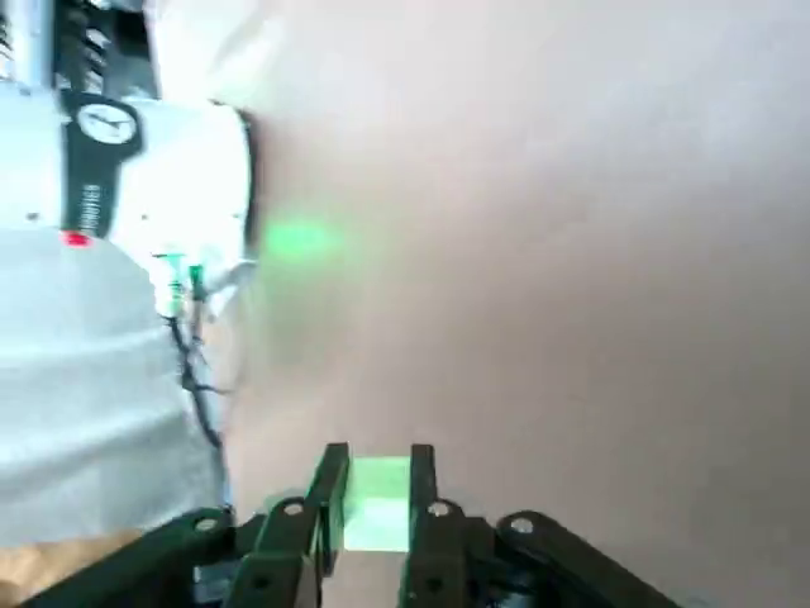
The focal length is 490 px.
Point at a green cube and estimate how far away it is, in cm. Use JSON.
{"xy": [377, 509], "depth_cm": 13.4}
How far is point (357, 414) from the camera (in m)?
0.340
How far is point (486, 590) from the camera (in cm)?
10.0
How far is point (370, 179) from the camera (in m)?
0.317
